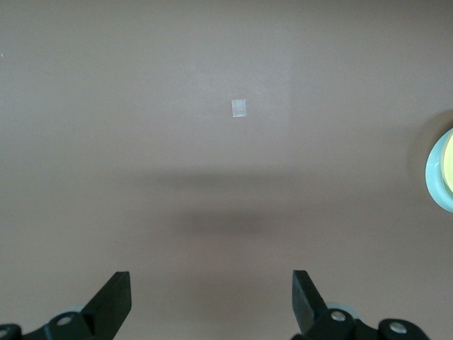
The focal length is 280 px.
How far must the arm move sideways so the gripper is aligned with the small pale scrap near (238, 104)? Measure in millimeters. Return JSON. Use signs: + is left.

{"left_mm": -27}

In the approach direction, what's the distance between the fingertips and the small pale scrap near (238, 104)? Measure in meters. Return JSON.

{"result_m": 0.339}

